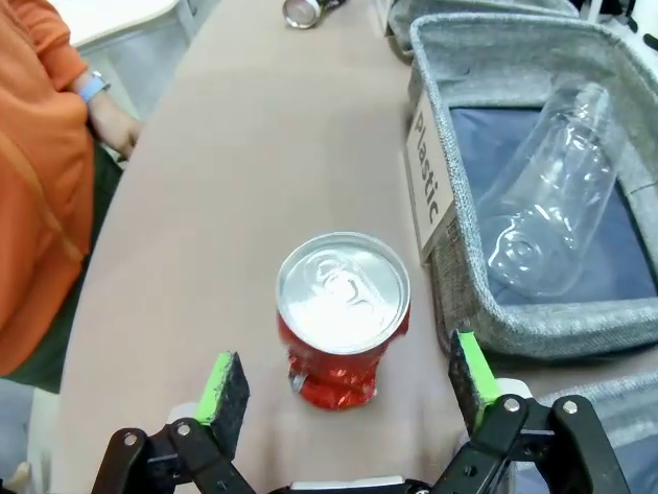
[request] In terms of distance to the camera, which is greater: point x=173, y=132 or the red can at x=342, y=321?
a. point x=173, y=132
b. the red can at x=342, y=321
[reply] a
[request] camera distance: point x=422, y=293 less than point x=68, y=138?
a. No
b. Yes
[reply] b
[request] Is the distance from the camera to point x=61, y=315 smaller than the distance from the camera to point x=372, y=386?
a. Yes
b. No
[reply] b
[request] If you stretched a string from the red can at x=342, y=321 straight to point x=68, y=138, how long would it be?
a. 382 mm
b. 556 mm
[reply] a
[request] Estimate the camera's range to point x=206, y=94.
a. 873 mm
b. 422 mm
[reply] b
